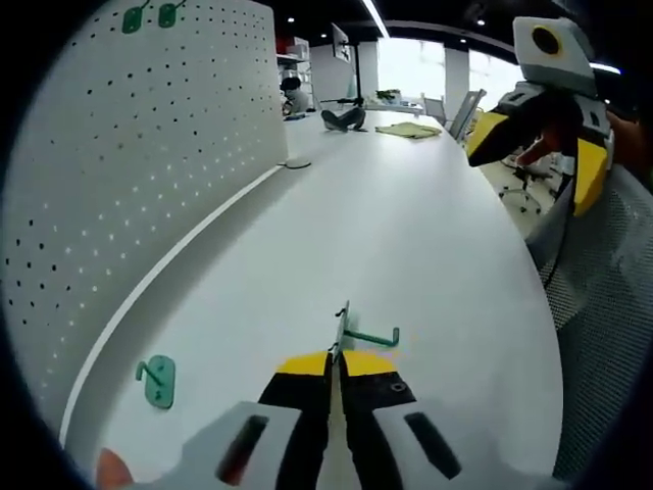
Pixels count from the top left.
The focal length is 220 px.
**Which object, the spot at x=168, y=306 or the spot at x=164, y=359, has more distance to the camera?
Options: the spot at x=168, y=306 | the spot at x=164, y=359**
the spot at x=168, y=306

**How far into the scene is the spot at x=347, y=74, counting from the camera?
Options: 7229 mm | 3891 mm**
3891 mm

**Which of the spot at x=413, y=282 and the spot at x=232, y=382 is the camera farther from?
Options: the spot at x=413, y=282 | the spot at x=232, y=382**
the spot at x=413, y=282

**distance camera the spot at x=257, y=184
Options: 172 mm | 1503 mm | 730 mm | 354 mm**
354 mm

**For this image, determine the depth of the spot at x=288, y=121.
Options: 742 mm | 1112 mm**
1112 mm

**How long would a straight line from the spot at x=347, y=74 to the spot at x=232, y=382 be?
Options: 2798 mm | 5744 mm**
5744 mm

